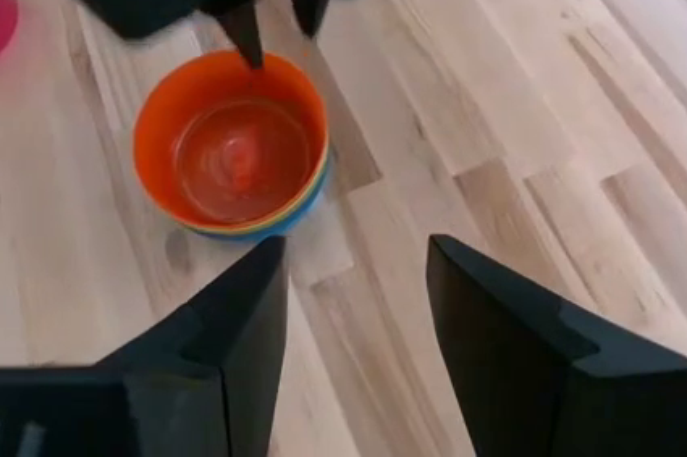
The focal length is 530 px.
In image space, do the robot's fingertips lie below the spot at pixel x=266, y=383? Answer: no
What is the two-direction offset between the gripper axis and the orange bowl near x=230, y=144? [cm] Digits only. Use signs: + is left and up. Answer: [6.8, -5.6]
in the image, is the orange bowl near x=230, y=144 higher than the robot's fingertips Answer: yes
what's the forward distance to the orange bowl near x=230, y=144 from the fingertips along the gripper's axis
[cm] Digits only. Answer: 24.9
